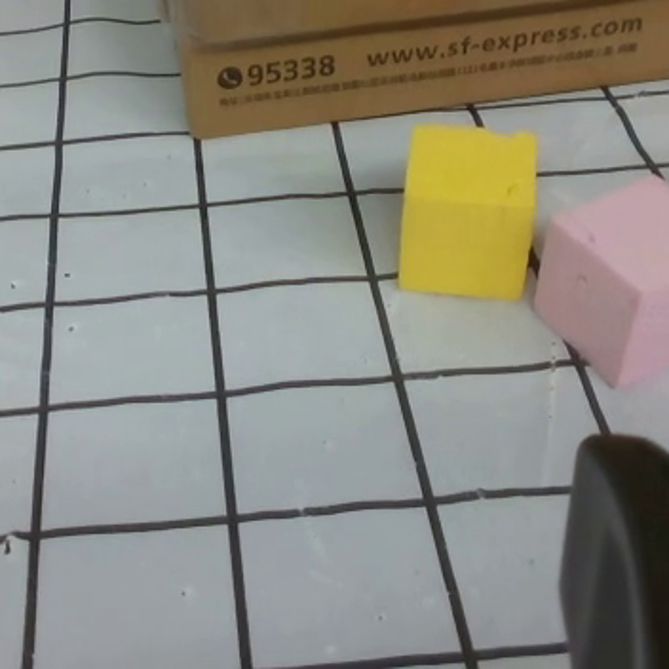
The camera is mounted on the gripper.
**Give me the width of the yellow cube at <464, 213>, please. I need it in cm. Use a full sentence.**
For the yellow cube at <464, 213>, the width is 3.6 centimetres.

**So how far away from us is the yellow cube at <464, 213> in this picture? I need it in cm. Use a full sentence.**
The yellow cube at <464, 213> sits 31.9 centimetres from the camera.

